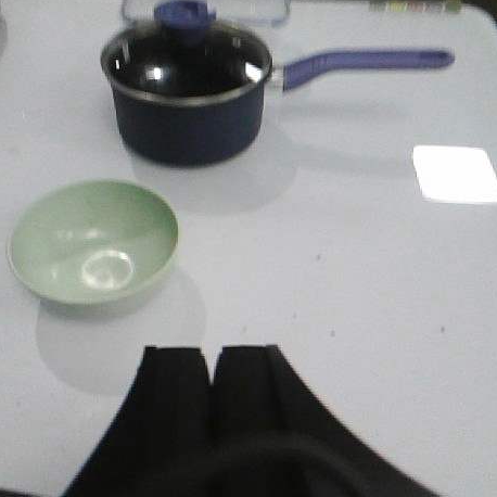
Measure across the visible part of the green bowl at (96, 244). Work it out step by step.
True span ≈ 13.4 cm
Opposite edges: (8, 244), (177, 244)
Apparent span = 177 - 8 = 169 px
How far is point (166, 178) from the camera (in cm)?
55.2
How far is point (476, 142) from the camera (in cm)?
59.2
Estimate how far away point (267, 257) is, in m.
0.483
